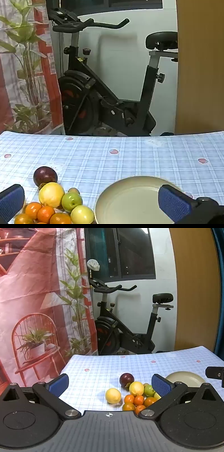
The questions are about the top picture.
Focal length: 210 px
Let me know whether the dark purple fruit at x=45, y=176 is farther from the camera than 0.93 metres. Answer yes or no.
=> No
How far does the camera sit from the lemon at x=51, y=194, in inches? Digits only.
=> 16.1
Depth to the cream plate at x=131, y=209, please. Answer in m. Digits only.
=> 0.415
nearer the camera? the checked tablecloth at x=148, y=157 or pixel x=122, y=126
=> checked tablecloth at x=148, y=157
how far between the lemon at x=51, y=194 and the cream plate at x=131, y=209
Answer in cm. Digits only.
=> 17.4
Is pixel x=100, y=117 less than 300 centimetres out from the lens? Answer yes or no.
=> Yes
